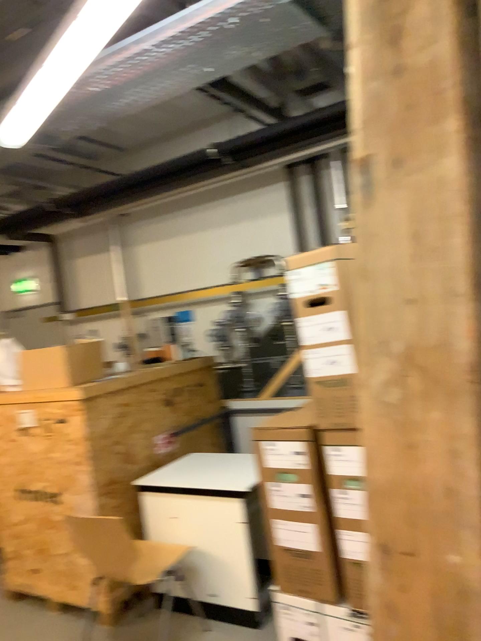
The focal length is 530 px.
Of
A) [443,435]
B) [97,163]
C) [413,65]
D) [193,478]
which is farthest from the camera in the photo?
[97,163]

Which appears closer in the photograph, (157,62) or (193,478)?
(157,62)

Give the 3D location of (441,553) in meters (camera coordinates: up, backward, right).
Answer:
(-0.45, -0.99, 0.37)

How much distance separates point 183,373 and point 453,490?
2888 millimetres

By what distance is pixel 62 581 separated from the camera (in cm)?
315

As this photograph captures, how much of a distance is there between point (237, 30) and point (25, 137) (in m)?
1.40

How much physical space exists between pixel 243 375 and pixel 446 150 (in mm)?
3124

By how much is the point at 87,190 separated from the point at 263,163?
148 centimetres

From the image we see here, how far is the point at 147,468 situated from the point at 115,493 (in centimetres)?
25

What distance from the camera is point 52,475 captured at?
3.15 meters

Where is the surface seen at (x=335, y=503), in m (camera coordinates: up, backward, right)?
(-0.66, -1.86, 0.34)

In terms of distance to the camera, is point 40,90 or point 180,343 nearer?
point 40,90

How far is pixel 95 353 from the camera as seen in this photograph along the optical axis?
343 centimetres

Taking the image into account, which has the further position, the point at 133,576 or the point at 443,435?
the point at 133,576

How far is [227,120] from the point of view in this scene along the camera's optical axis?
3.68 metres

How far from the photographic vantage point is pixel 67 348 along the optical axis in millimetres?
3385

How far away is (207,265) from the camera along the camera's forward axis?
491 centimetres

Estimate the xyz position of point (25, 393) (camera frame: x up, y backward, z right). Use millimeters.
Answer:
(-473, -3164, -1273)

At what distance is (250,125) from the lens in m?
3.63

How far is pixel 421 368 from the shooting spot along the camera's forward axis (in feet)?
3.43

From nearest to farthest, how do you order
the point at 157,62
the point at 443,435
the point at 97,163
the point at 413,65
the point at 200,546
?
the point at 443,435 < the point at 413,65 < the point at 157,62 < the point at 200,546 < the point at 97,163

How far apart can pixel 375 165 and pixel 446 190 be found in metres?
0.16

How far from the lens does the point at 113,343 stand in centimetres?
341
